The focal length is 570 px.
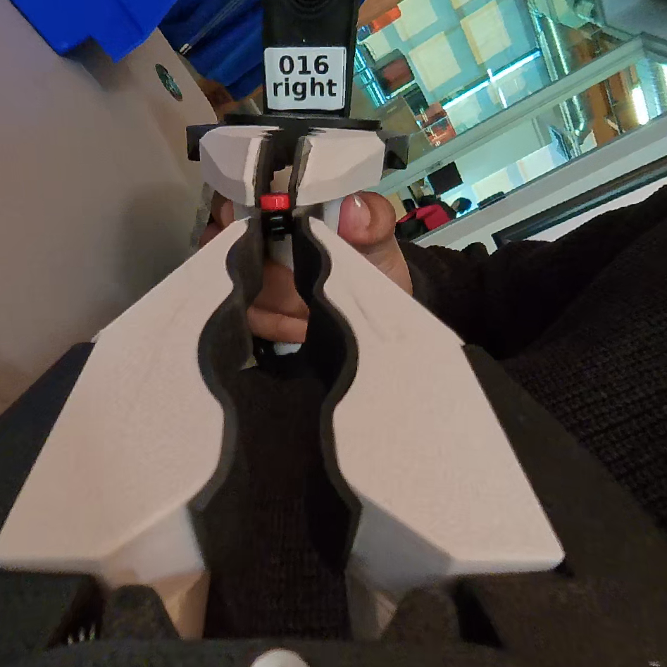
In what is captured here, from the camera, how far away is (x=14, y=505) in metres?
0.07

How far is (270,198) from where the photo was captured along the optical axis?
14.3 centimetres

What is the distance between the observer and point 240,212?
0.18m

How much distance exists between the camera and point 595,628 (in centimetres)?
6.3

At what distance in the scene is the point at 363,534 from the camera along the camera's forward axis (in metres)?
0.07

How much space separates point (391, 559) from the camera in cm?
7.2

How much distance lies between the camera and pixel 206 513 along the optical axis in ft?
0.23

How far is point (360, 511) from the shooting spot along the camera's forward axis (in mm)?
72

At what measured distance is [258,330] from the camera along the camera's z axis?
0.27m
